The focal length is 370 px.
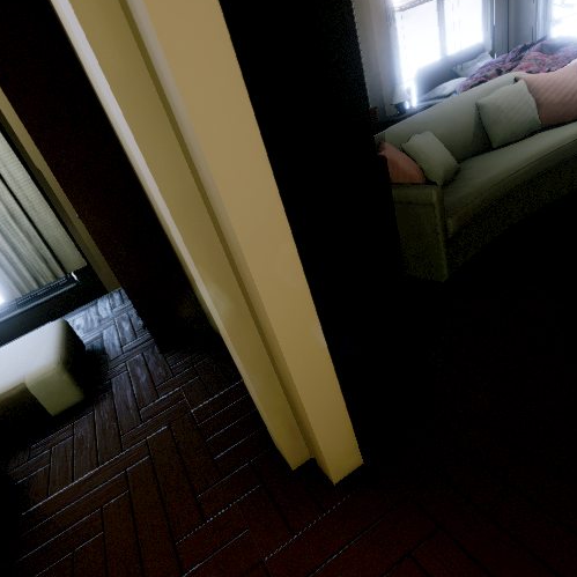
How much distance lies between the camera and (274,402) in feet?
4.62

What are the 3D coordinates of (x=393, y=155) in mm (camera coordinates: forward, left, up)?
(2377, -633, 800)

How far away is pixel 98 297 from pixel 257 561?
3.89 metres

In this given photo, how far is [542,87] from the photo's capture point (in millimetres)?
2952

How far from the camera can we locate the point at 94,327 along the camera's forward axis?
11.9 ft

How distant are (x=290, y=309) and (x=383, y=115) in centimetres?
537

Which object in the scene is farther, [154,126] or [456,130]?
[456,130]

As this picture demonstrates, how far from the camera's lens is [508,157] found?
2.70 metres

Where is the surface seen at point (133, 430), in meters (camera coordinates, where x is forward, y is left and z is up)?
(2.09, 0.93, -0.85)

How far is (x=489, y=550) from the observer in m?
1.13

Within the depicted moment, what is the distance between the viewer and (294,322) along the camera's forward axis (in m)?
1.12

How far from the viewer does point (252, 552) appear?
1.31 m

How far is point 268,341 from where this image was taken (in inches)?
48.1

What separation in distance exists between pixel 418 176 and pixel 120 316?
2972 millimetres

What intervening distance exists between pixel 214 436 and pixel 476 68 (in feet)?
20.7

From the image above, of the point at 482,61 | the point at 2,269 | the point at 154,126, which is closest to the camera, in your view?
the point at 154,126

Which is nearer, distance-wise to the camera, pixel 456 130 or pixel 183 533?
pixel 183 533

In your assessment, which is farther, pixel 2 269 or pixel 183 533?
pixel 2 269

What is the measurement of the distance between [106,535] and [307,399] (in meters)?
1.17

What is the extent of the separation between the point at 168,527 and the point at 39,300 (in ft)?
11.7

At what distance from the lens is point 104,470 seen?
1879mm

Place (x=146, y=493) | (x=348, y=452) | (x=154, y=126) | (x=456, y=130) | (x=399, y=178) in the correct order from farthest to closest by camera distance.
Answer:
1. (x=456, y=130)
2. (x=399, y=178)
3. (x=146, y=493)
4. (x=348, y=452)
5. (x=154, y=126)

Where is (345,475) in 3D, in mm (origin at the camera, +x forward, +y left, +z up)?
(1461, -227, -765)
